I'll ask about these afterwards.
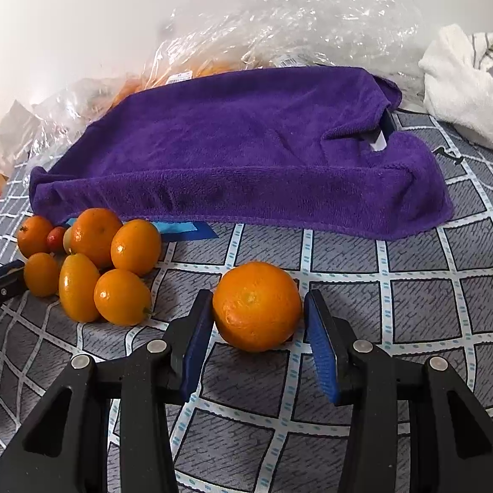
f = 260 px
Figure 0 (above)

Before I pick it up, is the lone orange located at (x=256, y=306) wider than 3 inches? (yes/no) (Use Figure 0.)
no
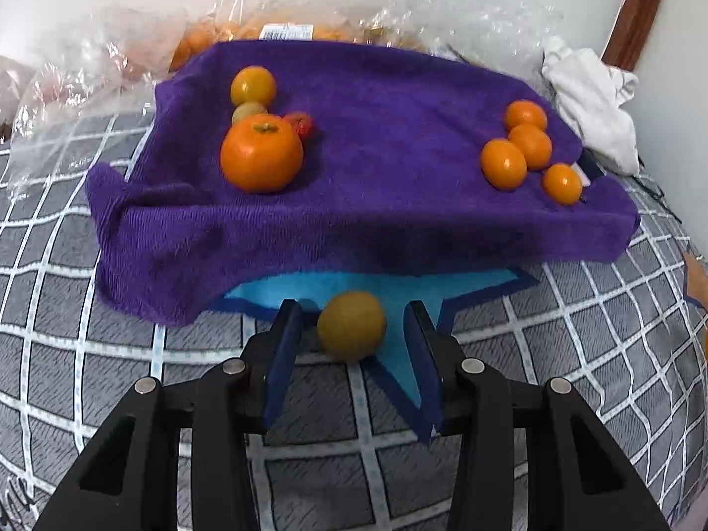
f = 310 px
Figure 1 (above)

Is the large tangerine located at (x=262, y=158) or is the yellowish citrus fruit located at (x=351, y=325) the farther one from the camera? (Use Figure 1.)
the large tangerine
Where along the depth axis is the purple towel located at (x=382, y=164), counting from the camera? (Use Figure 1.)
7.3 inches
